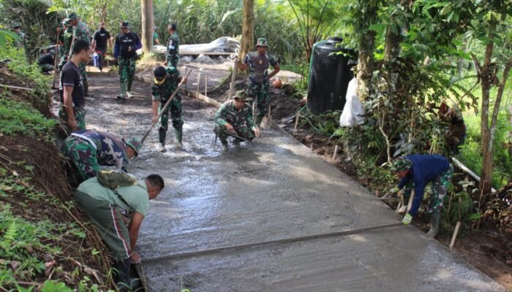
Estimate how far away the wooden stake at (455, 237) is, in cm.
515.6
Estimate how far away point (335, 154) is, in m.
7.338
